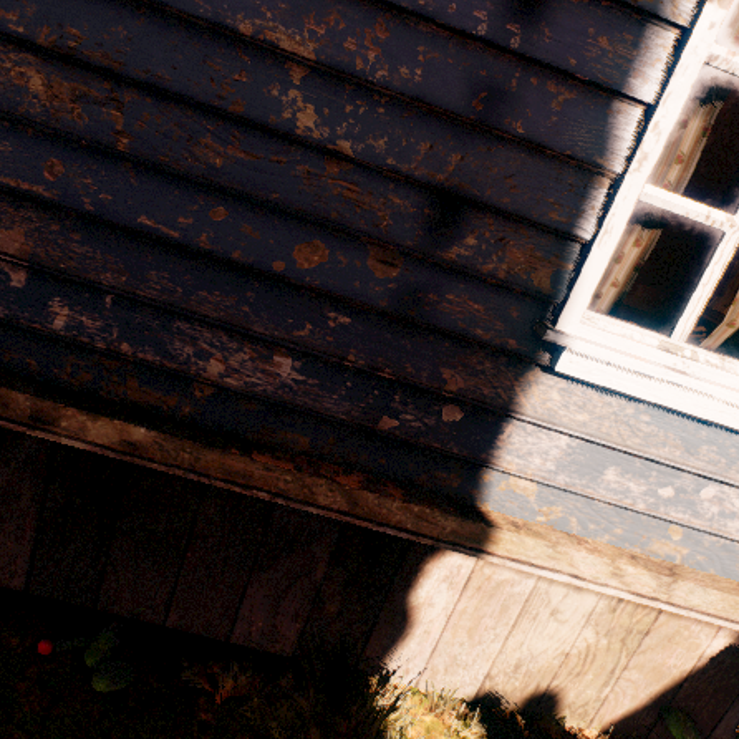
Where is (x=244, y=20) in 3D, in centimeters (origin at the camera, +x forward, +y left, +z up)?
(138, 35, 98)

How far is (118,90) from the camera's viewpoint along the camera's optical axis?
4.80ft

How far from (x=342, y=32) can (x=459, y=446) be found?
1.39 m

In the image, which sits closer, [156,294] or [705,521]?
[156,294]

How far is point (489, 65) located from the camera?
1440 millimetres

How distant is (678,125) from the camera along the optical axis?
166cm

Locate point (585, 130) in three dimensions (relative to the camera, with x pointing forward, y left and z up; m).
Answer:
(1.51, -0.65, 0.72)

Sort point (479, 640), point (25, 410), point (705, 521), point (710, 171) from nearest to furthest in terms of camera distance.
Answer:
point (25, 410), point (705, 521), point (479, 640), point (710, 171)

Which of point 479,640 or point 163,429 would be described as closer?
point 163,429

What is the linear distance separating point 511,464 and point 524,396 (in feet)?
0.88

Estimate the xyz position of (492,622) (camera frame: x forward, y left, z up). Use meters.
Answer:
(2.42, -0.53, -1.06)

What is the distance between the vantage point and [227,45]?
1.42 meters

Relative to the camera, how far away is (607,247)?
63.4 inches

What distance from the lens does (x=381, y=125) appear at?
1.50 m

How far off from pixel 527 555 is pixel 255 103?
178 centimetres

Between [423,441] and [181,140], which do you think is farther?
[423,441]

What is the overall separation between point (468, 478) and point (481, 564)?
1.67ft

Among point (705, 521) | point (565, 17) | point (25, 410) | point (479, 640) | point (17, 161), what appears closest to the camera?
point (565, 17)

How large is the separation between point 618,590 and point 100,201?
225 cm

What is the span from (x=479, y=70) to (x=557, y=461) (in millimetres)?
1349

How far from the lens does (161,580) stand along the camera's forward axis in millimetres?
2312

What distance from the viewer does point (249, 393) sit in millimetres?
1837

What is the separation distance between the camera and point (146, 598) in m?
2.35
